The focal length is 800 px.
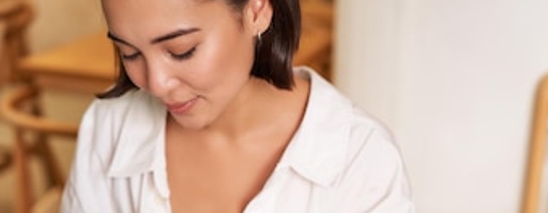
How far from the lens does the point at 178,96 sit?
96 cm

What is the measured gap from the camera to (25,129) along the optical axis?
6.09ft

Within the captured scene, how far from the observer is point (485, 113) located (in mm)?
1331

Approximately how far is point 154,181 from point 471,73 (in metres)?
0.55

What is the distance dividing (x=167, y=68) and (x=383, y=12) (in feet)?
1.80

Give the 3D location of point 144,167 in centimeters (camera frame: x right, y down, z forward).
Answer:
(-18, 8, 113)

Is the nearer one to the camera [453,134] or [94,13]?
[453,134]

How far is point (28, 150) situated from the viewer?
216cm

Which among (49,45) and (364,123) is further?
(49,45)

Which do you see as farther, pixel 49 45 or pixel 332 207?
pixel 49 45

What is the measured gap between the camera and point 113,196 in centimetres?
118

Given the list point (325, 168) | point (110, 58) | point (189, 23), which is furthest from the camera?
point (110, 58)

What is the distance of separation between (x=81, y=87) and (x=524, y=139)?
1219 millimetres

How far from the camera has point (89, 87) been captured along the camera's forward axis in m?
2.11

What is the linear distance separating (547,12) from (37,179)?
243 centimetres

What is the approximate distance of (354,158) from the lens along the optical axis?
3.54 feet

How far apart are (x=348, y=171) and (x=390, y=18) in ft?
1.24

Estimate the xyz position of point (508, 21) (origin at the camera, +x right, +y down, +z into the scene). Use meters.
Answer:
(0.37, -0.13, 1.26)

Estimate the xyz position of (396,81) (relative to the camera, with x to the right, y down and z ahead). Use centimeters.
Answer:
(21, -4, 138)

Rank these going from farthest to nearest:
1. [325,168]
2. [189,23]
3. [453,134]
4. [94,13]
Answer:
[94,13] > [453,134] > [325,168] > [189,23]

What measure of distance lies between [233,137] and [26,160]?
1041 mm

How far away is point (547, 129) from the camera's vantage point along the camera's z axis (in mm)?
1253

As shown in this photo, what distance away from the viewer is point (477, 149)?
136 centimetres
